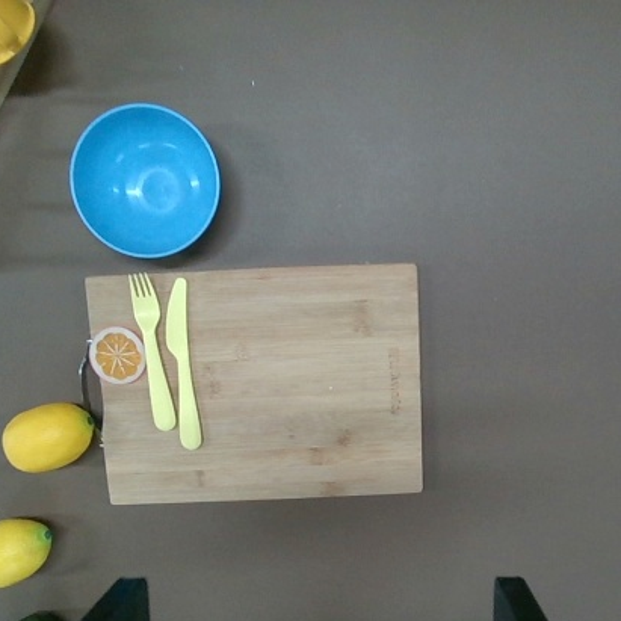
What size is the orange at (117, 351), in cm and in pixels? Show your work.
Actual size: about 5.6 cm
Opposite edges: (117, 327), (117, 383)
Size in the image = 383 - 327 = 56 px
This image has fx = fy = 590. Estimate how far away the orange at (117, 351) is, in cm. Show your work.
Depth = focal length * actual size / size in the image = 590 * 5.6 / 56 = 59.0 cm
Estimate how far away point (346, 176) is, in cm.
58.0
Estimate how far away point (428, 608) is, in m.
0.65
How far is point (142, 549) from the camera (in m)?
0.63
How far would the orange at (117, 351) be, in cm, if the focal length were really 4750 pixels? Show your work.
Depth = focal length * actual size / size in the image = 4750 * 5.6 / 56 = 475.0 cm
